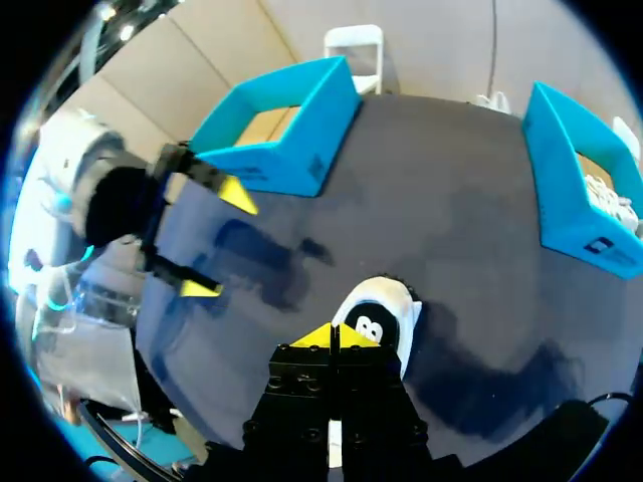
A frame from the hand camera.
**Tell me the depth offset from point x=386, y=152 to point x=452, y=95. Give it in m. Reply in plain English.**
Point x=452, y=95 sits 0.745 metres further back.

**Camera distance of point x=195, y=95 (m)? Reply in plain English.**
About 1.310 metres.

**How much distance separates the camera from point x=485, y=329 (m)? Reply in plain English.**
Roughly 0.224 metres.

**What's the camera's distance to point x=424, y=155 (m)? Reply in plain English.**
Looks like 0.337 metres.

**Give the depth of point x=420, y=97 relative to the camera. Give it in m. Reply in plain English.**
Around 0.389 metres.

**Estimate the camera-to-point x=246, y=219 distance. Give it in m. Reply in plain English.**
Around 0.419 metres.

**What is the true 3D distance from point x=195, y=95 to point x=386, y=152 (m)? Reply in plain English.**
Just about 2.166 metres.

